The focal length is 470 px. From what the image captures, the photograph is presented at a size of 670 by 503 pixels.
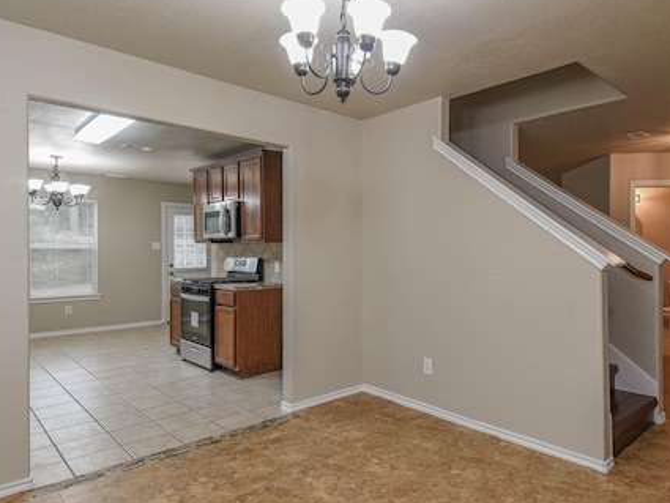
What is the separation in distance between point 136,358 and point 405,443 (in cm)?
378

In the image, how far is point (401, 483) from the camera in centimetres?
245

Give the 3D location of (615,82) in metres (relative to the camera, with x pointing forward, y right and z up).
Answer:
(3.08, 1.91, 1.14)

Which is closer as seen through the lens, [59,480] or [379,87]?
[59,480]

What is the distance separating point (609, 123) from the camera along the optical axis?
13.3 ft

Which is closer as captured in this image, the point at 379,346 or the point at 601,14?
the point at 601,14

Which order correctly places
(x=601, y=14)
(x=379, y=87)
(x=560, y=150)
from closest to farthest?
(x=601, y=14)
(x=379, y=87)
(x=560, y=150)

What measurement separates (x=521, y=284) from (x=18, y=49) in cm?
312

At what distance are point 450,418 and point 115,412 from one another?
101 inches

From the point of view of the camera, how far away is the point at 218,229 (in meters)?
5.43

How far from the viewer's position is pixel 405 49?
182cm

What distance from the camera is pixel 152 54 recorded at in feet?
9.26

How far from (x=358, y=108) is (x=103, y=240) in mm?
5488

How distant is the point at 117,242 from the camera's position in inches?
303

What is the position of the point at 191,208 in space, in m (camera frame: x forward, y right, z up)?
(8.49, -2.53, 0.75)

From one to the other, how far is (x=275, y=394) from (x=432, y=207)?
210cm

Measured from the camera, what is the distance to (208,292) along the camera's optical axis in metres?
4.94

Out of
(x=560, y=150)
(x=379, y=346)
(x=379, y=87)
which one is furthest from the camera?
(x=560, y=150)

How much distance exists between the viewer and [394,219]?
3.80m

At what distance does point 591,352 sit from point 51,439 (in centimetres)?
348

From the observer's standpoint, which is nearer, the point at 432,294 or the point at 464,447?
the point at 464,447

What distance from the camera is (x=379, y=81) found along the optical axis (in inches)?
126

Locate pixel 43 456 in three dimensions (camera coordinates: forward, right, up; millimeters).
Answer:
(2905, -1758, -1247)
